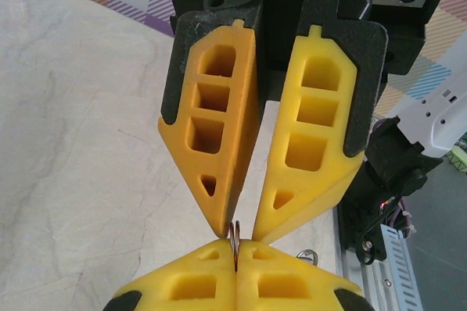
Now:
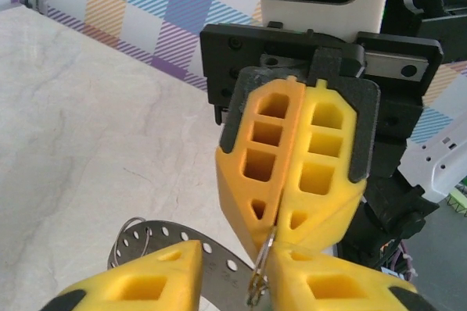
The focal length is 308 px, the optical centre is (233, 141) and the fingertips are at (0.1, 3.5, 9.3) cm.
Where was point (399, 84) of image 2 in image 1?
[396, 12]
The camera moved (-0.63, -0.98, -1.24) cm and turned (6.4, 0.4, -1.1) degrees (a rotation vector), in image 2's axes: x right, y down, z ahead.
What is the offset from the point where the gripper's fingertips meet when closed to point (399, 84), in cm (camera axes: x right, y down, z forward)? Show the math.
Same point in image 1: (396, 12)
Lens distortion: small
Without the rotation = (396, 12) rotated by (-6.4, -0.4, 1.1) degrees = (389, 54)
Parallax in y = 54 − 84 = -30 px
Pixels from centre = 54 − 141 = -87 px
Depth = (focal length × move down − pixels from centre × move ahead) ÷ parallax = (308 × (-0.98) − (-87) × (-1.24)) ÷ (-30) = (-301.84 − 107.88) ÷ (-30) = -409.72 ÷ (-30) = 13.7 cm
Right of the camera = (x − centre x) × depth ÷ focal length = (399 − 233) × 13.7 ÷ 308 = 7.4 cm
Down from the camera = (y − centre y) × depth ÷ focal length = (84 − 141) × 13.7 ÷ 308 = -2.5 cm
Offset = (right, down, depth) − fingertips = (7.4, -2.5, 13.7) − (0.1, 3.5, 9.3) = (7.3, -6.0, 4.4) cm
Between the fingers? no
